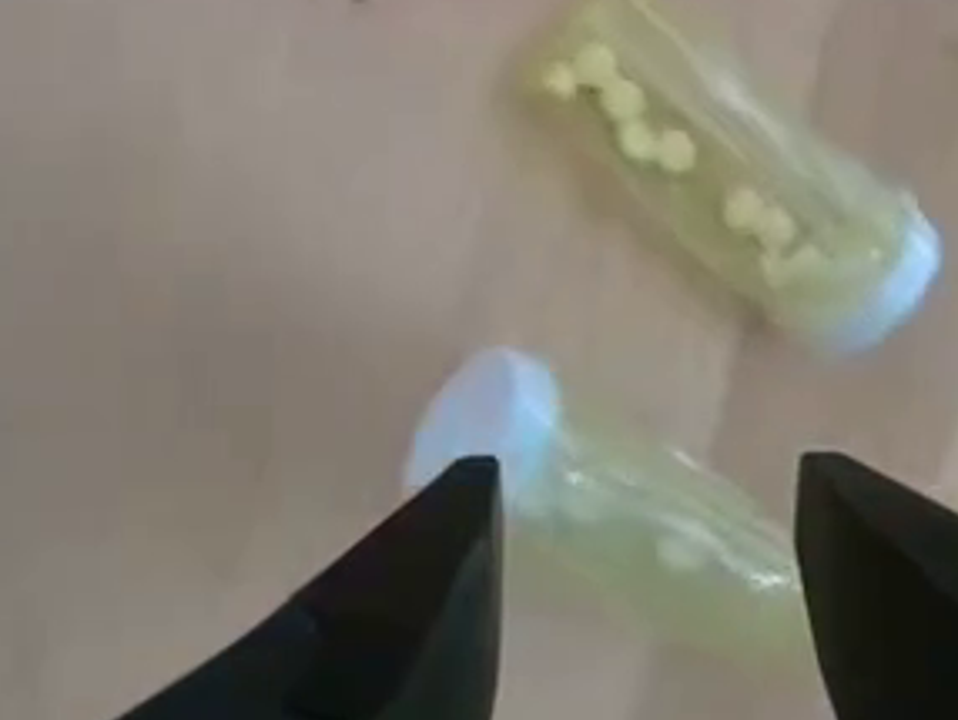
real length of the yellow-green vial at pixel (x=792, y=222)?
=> 65 mm
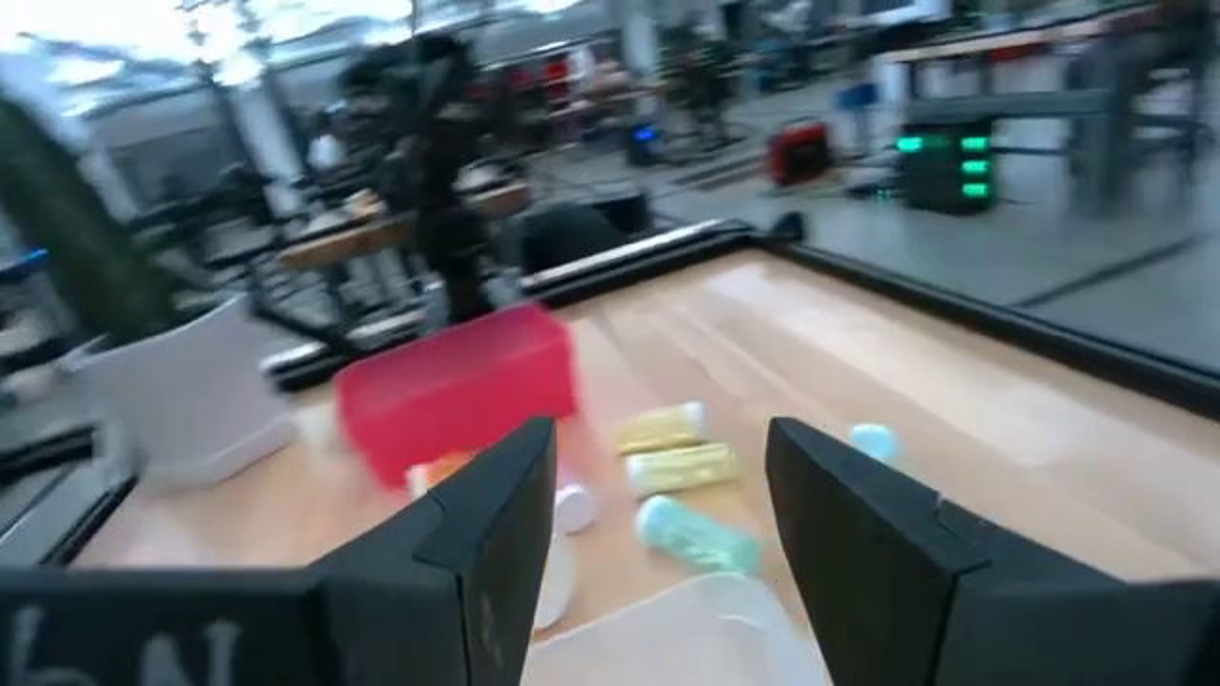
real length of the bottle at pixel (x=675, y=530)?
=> 67 mm
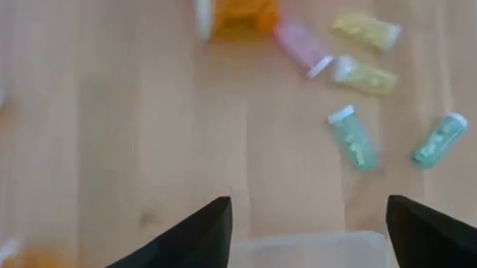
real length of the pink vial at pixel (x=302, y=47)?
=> 60 mm
